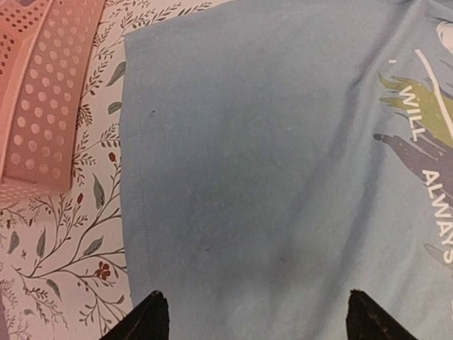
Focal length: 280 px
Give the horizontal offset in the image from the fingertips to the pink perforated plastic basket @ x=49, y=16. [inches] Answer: 7.7in left.
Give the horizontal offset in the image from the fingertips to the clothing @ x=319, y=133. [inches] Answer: 1.7in right.
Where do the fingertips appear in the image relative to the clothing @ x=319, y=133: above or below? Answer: Below.
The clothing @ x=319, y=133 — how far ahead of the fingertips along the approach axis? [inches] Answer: About 4.6in.
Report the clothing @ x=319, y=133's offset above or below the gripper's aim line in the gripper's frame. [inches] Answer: 1.1in up.
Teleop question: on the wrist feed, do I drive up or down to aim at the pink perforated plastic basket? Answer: Up.
